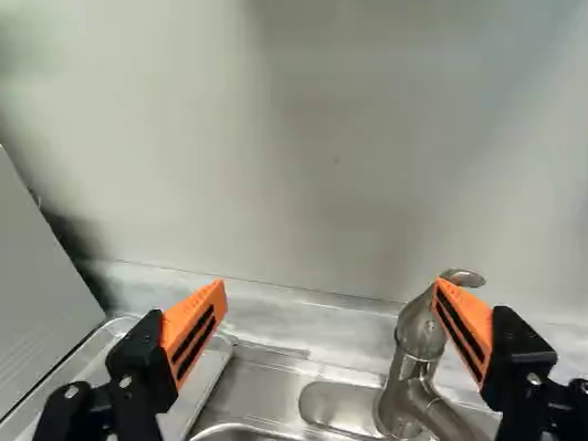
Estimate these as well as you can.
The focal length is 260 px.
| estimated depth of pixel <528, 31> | 7.3 inches. |
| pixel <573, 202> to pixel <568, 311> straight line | 6.3 inches. |
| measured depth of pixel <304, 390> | 14.3 inches. |
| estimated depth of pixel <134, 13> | 11.0 inches. |
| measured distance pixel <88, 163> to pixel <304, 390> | 17.2 inches. |
